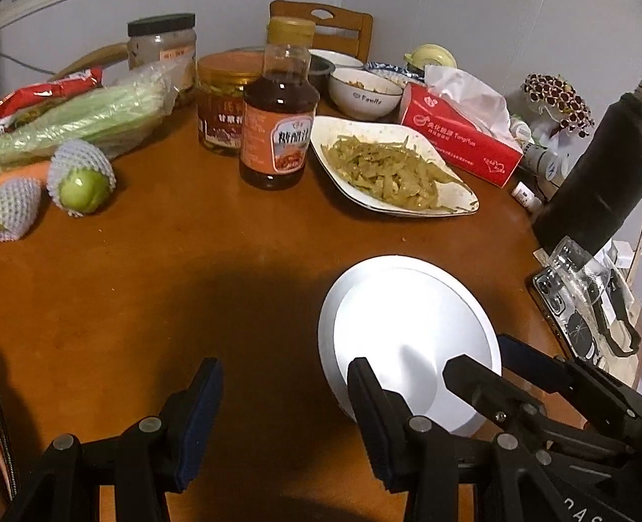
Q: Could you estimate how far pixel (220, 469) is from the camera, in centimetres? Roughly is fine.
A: Around 13cm.
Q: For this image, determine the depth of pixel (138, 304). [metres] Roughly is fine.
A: Around 0.18m.
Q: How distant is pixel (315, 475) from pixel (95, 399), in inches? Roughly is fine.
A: Around 5in.
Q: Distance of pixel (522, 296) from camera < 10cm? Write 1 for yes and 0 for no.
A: 0
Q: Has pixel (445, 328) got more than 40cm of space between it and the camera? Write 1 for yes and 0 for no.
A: 0
